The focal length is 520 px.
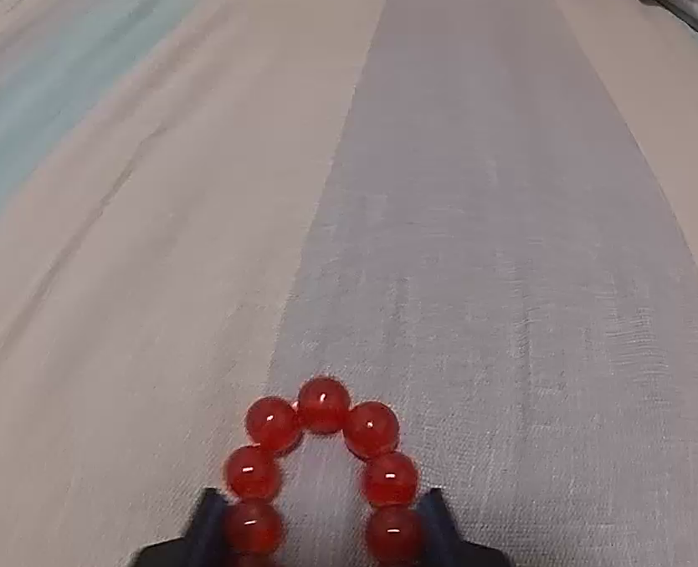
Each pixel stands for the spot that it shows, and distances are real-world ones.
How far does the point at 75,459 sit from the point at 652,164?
26.2 centimetres

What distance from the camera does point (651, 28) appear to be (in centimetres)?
37.4

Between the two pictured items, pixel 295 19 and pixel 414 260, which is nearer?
pixel 414 260

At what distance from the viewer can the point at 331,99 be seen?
0.242 metres

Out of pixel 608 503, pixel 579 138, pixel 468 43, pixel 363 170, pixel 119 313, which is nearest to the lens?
pixel 608 503

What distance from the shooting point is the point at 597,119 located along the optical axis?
0.790ft

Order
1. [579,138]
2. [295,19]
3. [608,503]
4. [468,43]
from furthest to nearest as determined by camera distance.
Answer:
[295,19]
[468,43]
[579,138]
[608,503]

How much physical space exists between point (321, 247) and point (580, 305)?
8.6 cm

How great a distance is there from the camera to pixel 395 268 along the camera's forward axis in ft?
0.534

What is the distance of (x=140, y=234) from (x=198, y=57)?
169mm

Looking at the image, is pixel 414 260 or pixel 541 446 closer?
pixel 541 446

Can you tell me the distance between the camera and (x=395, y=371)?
136 mm

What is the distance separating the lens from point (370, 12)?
334 mm

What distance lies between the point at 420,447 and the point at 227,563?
54 millimetres

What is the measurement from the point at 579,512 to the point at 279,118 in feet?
0.659

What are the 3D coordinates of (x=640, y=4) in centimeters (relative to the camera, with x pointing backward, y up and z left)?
(-42.0, 30.7, -30.0)

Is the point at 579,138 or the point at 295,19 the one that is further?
the point at 295,19

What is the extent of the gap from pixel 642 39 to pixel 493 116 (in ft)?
0.806

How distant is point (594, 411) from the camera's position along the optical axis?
127mm

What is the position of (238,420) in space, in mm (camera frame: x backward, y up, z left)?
(-126, -34, 28)

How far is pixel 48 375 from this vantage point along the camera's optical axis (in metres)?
0.136

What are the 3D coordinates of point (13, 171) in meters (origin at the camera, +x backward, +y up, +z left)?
(-0.220, 0.065, 0.168)

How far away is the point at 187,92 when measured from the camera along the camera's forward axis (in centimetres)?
25.7
